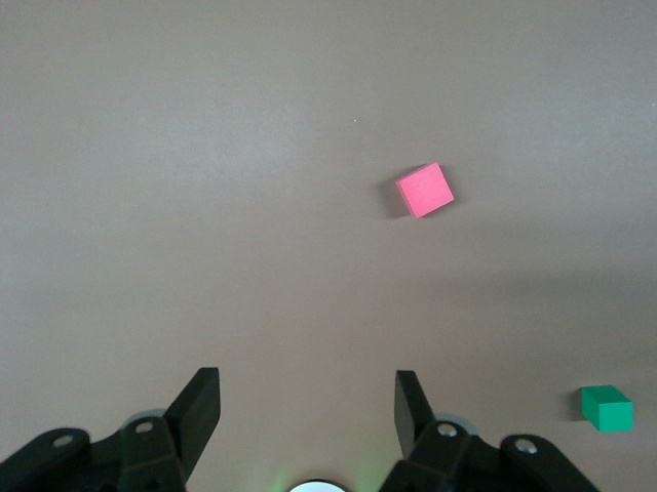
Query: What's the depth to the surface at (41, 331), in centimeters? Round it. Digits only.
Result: 71
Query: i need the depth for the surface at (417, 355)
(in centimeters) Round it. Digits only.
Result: 67
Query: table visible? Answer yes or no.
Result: yes
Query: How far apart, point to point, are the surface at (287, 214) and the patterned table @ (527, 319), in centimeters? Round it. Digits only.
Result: patterned table not found
